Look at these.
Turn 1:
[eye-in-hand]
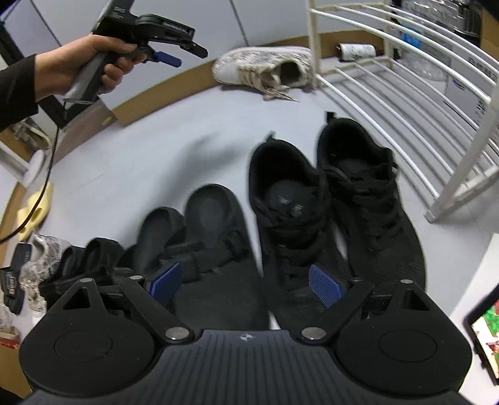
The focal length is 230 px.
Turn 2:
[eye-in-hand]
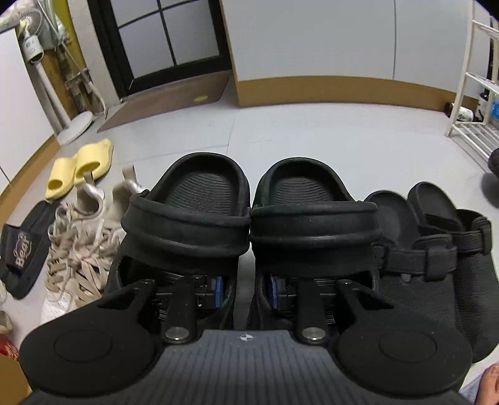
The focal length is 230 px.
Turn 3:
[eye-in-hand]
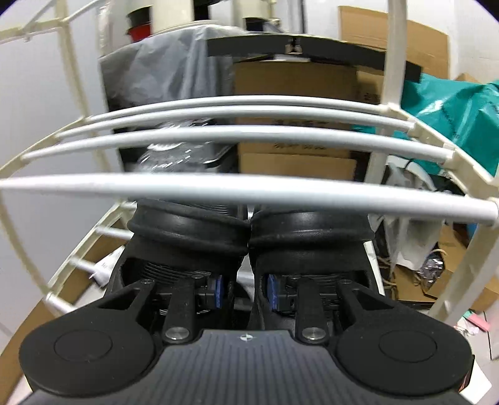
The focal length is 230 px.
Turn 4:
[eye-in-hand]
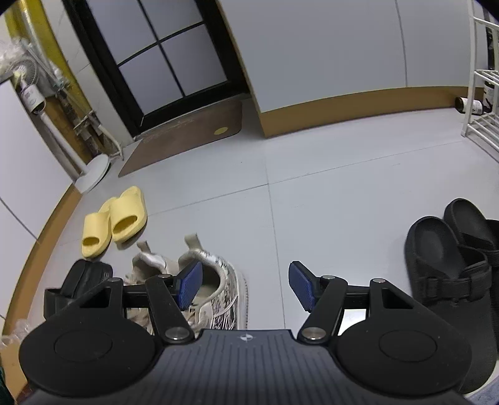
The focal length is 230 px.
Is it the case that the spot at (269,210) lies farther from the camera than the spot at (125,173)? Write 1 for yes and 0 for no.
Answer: 0
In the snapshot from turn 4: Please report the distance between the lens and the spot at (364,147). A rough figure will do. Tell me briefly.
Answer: 53 centimeters from the camera.
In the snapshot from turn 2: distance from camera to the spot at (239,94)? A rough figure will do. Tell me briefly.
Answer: Approximately 63 centimeters.
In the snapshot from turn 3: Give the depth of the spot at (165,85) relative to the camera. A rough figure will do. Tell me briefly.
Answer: Its depth is about 47 centimeters.
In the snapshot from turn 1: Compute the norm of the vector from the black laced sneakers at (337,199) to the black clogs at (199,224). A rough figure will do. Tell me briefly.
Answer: That's roughly 20 centimeters.
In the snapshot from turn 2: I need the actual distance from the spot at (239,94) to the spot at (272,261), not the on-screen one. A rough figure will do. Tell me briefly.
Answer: I'd say 64 centimeters.
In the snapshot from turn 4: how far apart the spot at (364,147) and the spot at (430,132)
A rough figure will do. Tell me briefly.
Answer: roughly 25 centimeters
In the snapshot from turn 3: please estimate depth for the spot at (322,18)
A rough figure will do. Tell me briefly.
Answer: That's 57 centimeters.
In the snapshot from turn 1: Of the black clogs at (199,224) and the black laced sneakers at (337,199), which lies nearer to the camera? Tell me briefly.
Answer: The black laced sneakers, it seems.
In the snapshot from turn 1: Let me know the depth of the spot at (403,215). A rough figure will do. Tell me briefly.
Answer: Maybe 22 centimeters.
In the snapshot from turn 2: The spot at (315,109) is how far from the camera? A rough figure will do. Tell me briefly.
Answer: Approximately 61 centimeters.
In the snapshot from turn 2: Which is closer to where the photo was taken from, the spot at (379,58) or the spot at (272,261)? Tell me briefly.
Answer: The spot at (272,261), by the look of it.
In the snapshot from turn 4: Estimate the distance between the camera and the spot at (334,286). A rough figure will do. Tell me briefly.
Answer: It's roughly 9 centimeters from the lens.
